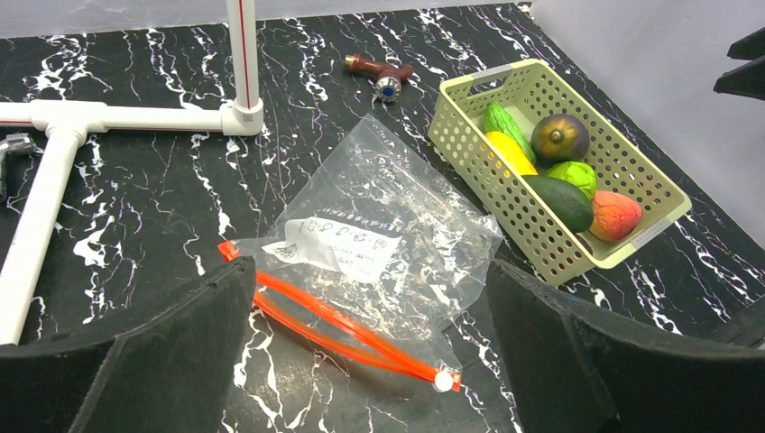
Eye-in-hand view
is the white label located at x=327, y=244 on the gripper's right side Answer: no
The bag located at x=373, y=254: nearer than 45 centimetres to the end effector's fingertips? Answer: yes
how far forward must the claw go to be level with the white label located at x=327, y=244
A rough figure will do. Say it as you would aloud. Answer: twelve centimetres
